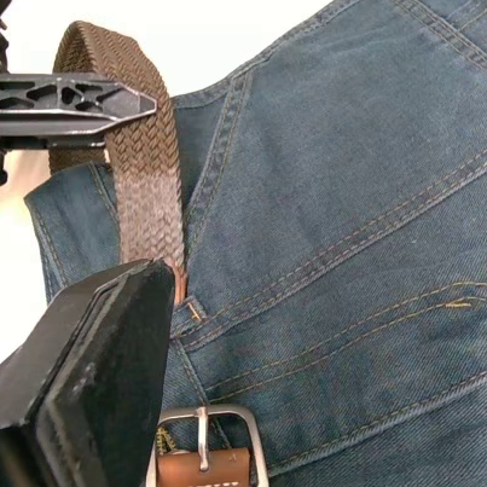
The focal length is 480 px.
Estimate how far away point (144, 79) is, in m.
0.241
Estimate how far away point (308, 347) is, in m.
0.214
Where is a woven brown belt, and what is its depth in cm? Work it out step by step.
Location: (144, 151)
Edge pixels: (91, 24), (186, 293)
Apparent span = sqrt((186 - 91)**2 + (293 - 24)**2) = 285 px
Physical span ~ 14.7 cm
Depth = focal length * physical span / apparent span = 480 * 14.7 / 285 = 24.8 cm
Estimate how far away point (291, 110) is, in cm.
28.6
